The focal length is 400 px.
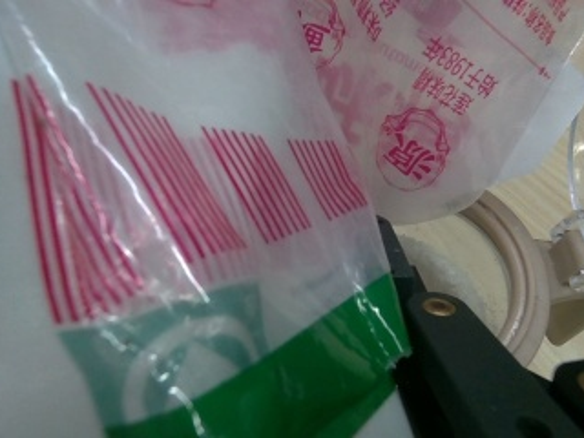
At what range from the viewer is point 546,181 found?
233mm

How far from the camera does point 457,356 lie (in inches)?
2.31

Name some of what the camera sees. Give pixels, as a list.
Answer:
- beige ring [515, 265]
- film [205, 227]

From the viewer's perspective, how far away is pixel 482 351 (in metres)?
0.06

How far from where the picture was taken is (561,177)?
0.23 metres

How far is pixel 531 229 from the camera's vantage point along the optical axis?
219mm

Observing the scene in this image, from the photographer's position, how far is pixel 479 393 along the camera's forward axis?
51mm

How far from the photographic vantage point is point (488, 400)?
0.164 feet

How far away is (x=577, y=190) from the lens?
8.95 inches
